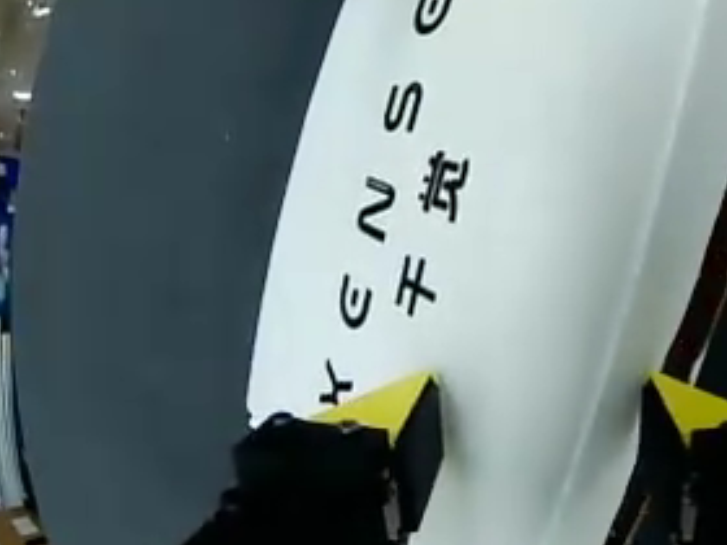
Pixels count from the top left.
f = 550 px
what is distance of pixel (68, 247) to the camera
15.8 inches

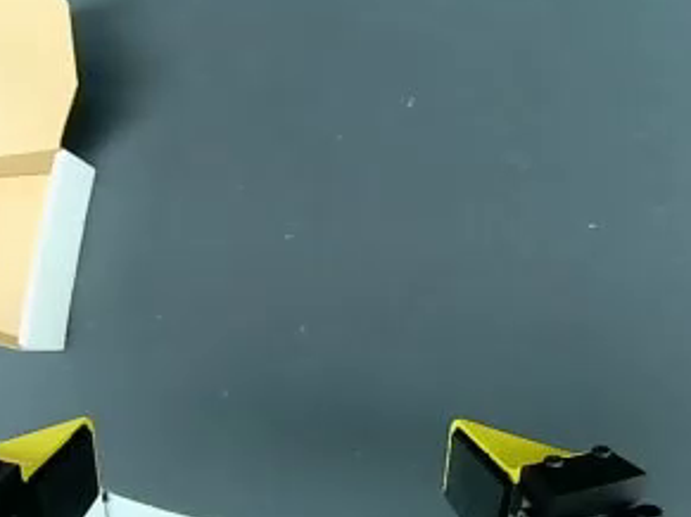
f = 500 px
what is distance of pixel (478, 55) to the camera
11.6 inches

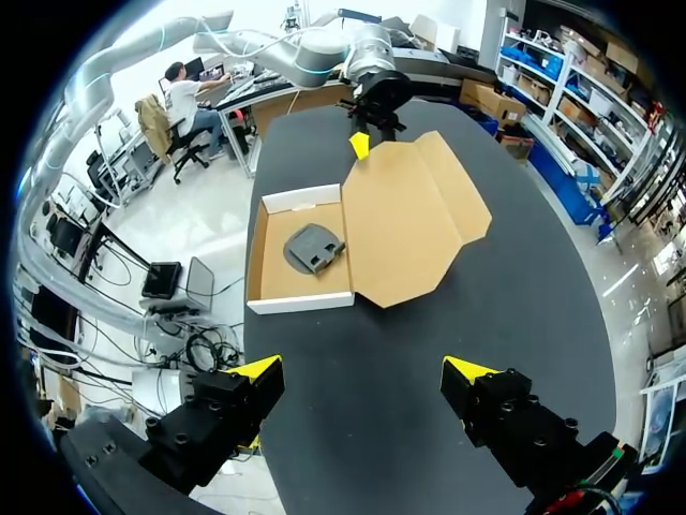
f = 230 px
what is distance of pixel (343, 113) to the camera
22.9 inches

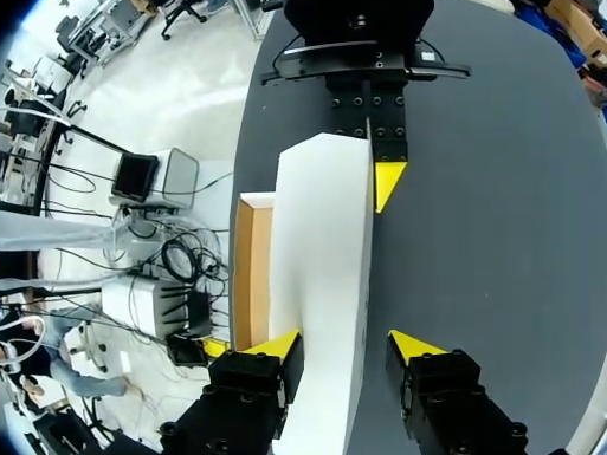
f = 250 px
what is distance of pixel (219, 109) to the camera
47.4 inches

